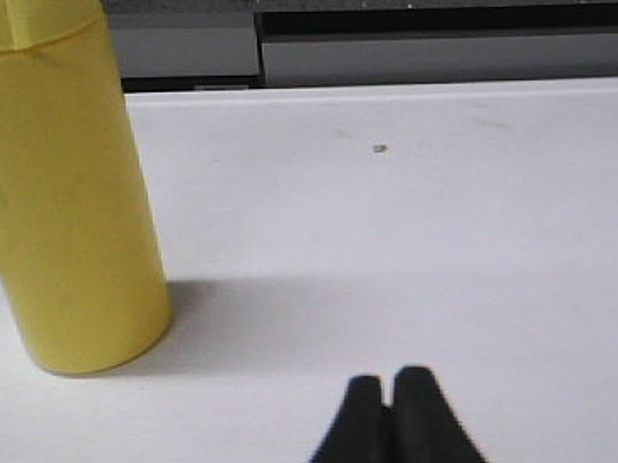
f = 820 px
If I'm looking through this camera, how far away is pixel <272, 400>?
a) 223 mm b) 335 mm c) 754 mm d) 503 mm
b
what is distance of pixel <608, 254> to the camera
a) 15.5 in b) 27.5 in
a
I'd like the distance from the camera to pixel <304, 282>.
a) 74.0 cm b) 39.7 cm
b
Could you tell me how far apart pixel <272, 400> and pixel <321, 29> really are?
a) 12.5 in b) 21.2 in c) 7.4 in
a
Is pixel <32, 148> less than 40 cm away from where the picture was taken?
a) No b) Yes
b
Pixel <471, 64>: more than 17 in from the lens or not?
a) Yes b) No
a
